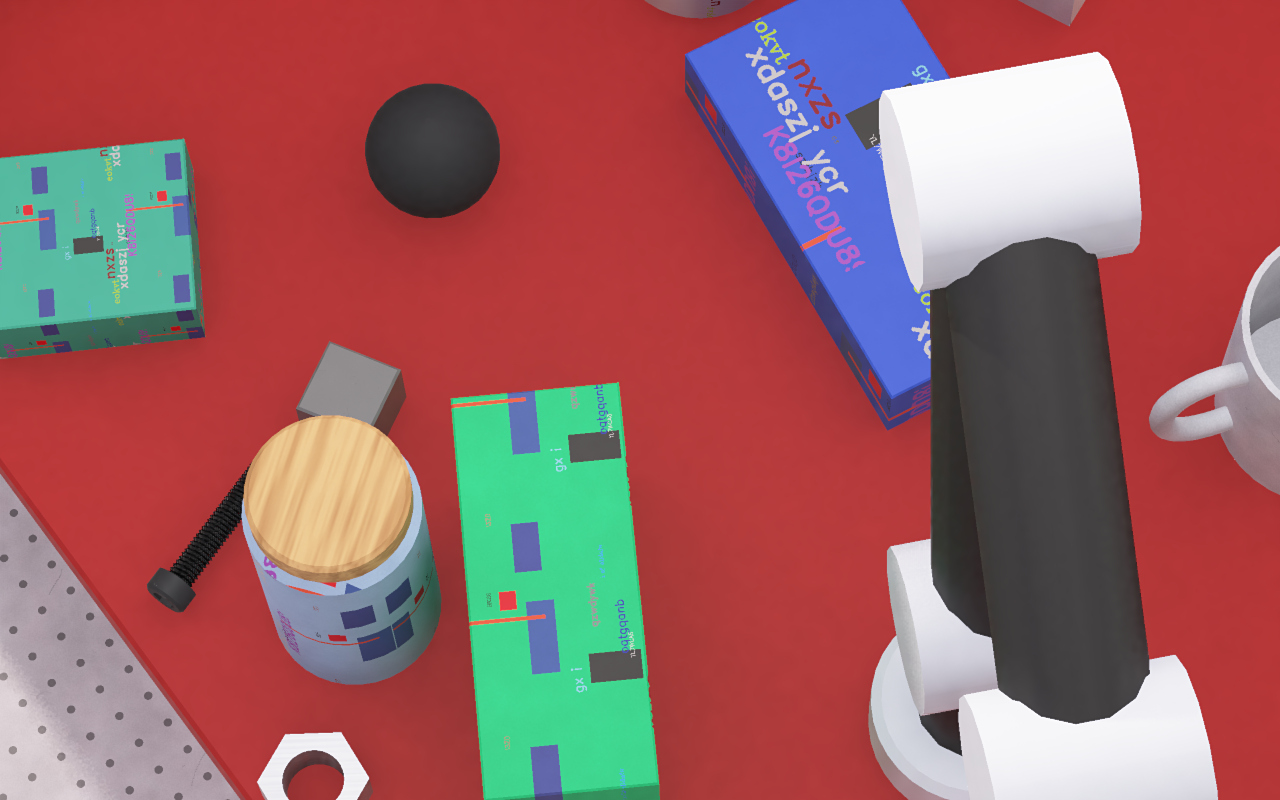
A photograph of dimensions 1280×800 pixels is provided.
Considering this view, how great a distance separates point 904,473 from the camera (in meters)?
1.567

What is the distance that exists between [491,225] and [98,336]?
0.172 m

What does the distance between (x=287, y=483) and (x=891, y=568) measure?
228mm

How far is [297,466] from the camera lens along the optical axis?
1424 mm

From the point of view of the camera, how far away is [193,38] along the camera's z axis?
1.646 metres

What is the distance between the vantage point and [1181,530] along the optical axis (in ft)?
5.106

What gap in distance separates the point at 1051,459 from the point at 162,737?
129.3 cm

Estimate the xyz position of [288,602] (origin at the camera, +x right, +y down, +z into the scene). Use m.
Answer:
(-0.134, 0.077, 1.450)

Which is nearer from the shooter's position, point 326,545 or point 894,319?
point 326,545

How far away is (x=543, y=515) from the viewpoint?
4.756 feet

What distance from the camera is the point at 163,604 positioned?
1549 mm

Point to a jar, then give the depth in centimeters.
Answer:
(342, 549), 141.2 centimeters

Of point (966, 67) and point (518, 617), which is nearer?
point (518, 617)

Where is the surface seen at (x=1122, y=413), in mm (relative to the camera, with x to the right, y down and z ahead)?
(200, 6, 1576)

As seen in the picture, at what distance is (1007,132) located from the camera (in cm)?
115.7

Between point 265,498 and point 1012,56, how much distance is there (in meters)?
0.415

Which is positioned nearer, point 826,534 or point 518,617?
point 518,617

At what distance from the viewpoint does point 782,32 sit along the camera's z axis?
1.601m

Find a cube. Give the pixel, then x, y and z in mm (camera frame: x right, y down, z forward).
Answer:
[353, 389], at (-117, -4, 1550)
